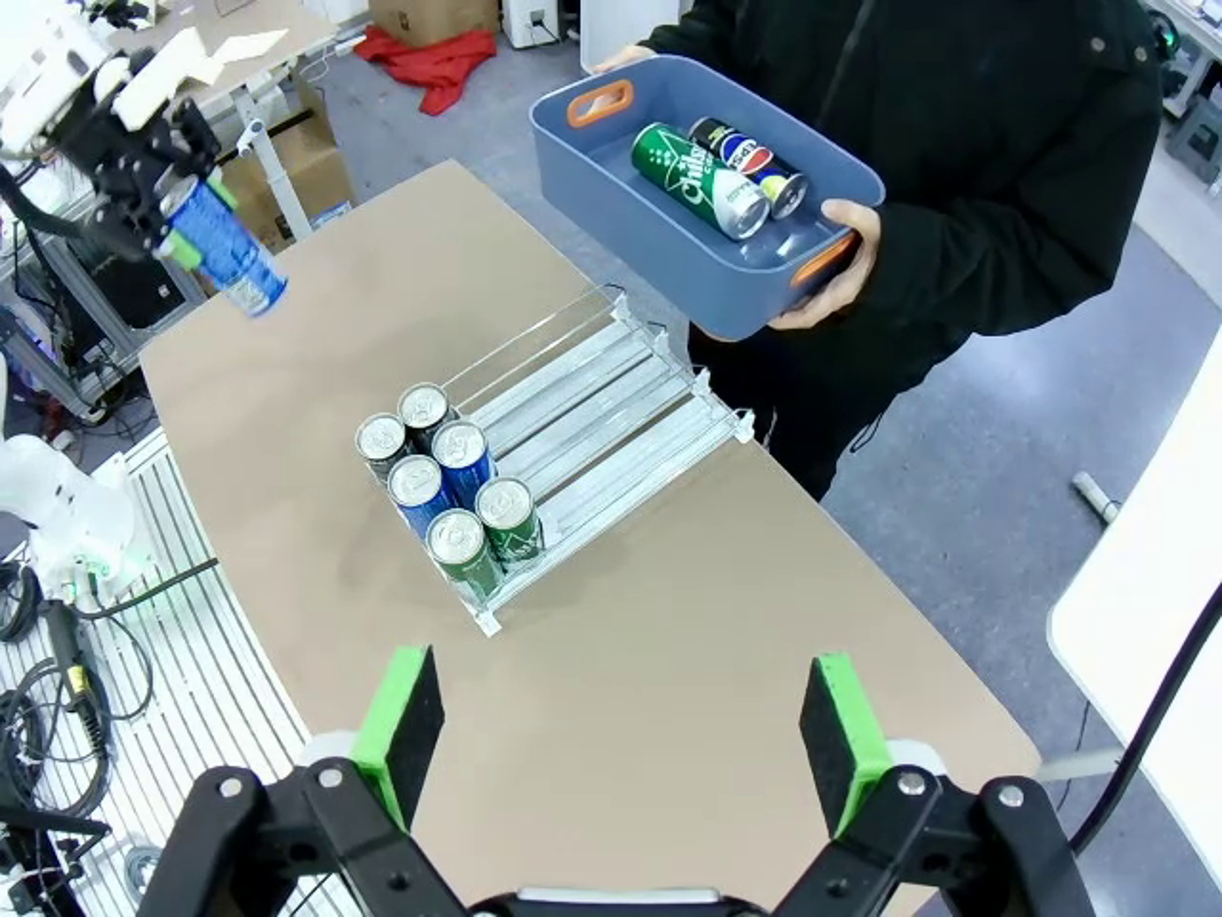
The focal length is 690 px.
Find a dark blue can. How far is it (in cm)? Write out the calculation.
Pixel: (461, 444)
Opposite edges: (442, 474), (487, 452)
Size in pixels = sqrt((487 - 442)^2 + (474 - 452)^2) = 50 px
True size: about 4.7 cm
Depth = focal length * true size / size in pixels = 690 * 4.7 / 50 = 64.9 cm
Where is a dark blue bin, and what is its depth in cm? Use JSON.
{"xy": [732, 285], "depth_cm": 50.8}
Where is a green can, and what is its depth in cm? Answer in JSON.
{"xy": [676, 163], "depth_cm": 57.9}
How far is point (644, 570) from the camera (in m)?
0.72
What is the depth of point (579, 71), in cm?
253.3
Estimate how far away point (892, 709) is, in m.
0.65
